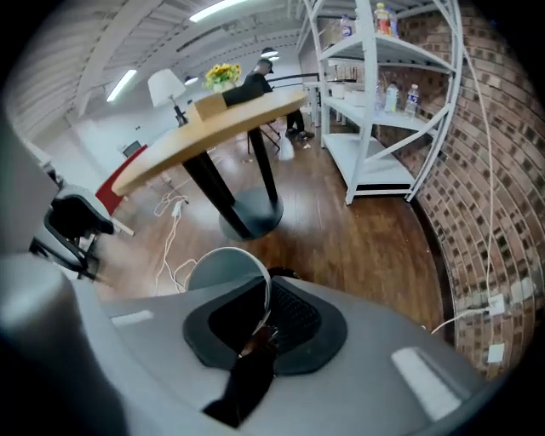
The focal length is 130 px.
From the camera, how far is the surface at column 357, row 233 (cm)?
Answer:
Roughly 73.2 centimetres.
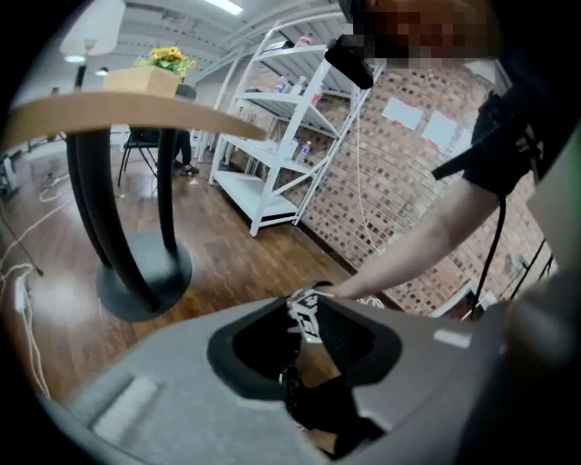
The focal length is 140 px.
From the camera, how far is the surface at column 336, row 259 (cm)?
Answer:
Roughly 128.4 centimetres.
